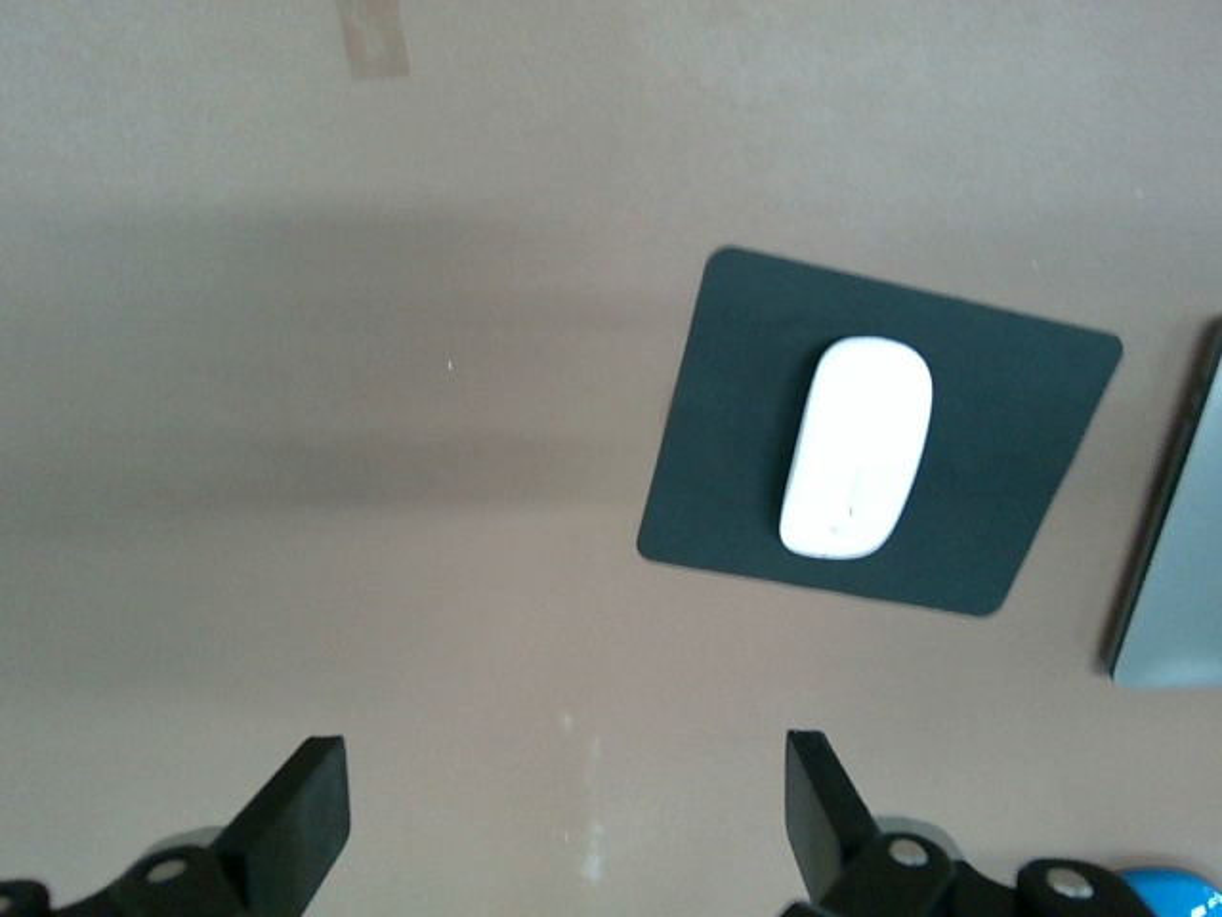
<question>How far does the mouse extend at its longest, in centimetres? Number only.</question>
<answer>11.2</answer>
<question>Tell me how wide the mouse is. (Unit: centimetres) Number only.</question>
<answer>6.1</answer>
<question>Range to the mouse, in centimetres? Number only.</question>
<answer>34.7</answer>
